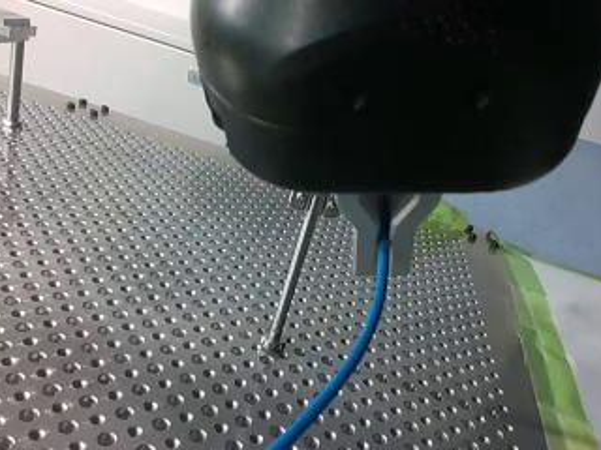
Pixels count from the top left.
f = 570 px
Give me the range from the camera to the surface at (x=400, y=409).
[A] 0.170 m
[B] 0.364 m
[B] 0.364 m
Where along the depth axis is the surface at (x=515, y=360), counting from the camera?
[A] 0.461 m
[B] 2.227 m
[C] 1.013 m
[A] 0.461 m
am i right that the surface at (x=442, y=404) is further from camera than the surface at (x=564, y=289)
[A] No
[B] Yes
[A] No
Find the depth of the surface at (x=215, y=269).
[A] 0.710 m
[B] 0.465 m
[B] 0.465 m
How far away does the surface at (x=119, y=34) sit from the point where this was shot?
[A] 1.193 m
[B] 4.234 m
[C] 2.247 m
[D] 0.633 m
[A] 1.193 m
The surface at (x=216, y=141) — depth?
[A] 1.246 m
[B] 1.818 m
[A] 1.246 m
